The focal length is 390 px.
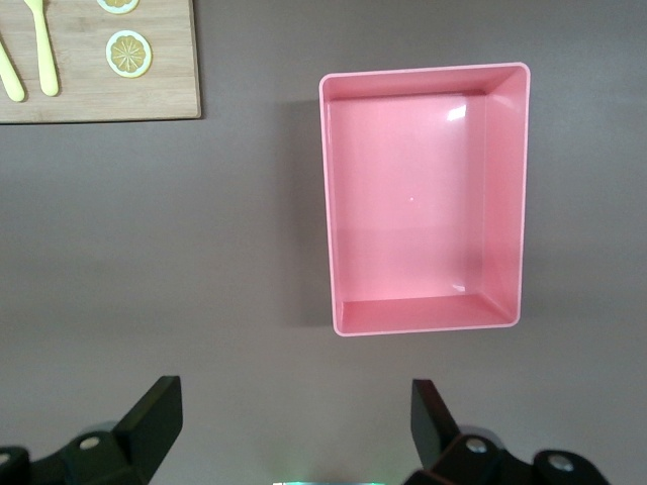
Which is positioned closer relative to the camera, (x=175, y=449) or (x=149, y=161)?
(x=149, y=161)

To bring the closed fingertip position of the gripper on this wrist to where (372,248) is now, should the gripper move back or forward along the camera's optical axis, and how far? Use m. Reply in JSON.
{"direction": "forward", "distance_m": 0.419}

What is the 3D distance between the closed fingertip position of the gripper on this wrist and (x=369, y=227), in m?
0.428

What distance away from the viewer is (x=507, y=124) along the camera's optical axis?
1.619ft

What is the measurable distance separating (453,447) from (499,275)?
48.2 centimetres

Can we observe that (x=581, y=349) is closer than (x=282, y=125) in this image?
No

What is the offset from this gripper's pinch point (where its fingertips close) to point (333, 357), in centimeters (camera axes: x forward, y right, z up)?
(45.8, 2.2, -12.0)

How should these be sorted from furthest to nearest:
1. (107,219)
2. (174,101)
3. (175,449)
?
(175,449) → (107,219) → (174,101)

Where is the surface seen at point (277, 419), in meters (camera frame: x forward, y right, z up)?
(0.645, -0.080, -0.291)

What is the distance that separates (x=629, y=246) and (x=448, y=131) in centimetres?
32.8

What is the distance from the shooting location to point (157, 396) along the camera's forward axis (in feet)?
0.426

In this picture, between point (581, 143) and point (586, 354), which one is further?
point (586, 354)

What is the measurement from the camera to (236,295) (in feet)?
1.971

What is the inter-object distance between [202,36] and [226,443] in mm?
629

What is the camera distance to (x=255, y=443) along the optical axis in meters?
0.654

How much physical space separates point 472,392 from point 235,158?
52.4 cm

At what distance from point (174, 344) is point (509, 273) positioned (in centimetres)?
50.8

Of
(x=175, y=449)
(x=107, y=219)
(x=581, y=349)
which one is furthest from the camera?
(x=175, y=449)

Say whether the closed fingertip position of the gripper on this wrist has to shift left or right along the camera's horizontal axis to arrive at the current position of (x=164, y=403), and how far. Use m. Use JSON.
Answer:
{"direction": "left", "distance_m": 0.045}

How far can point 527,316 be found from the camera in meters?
0.606

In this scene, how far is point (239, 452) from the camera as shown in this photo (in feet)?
2.159

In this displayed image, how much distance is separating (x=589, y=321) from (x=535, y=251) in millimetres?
151

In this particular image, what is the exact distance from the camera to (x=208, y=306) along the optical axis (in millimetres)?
605

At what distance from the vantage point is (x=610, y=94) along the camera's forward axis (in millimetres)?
538

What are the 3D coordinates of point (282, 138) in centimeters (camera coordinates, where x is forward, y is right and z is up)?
(55.3, -6.1, 14.9)

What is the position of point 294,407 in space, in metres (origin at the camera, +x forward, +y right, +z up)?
(0.640, -0.051, -0.269)

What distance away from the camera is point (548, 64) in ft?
1.740
